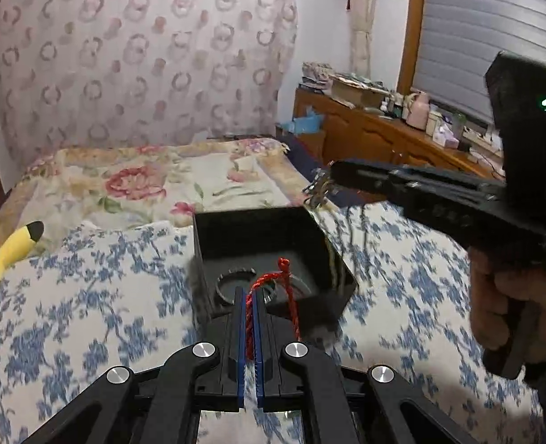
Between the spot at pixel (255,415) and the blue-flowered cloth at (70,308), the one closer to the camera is the spot at pixel (255,415).
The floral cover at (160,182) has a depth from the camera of 1.00 metres.
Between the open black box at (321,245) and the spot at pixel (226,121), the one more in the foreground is the open black box at (321,245).
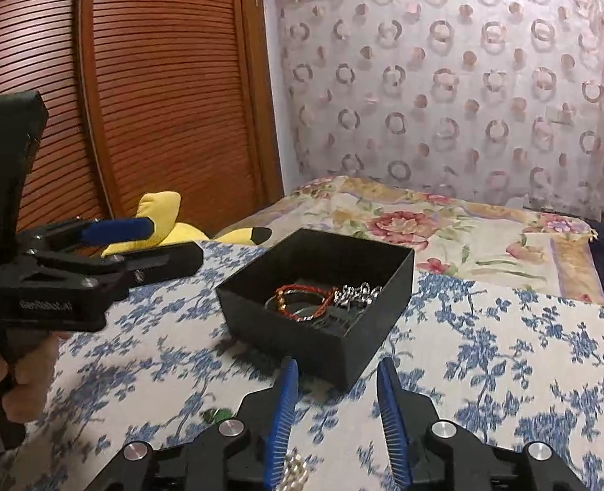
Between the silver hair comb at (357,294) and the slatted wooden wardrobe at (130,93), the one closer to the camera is the silver hair comb.
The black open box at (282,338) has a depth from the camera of 0.23 metres.
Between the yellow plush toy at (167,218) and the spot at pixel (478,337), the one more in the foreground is the spot at pixel (478,337).
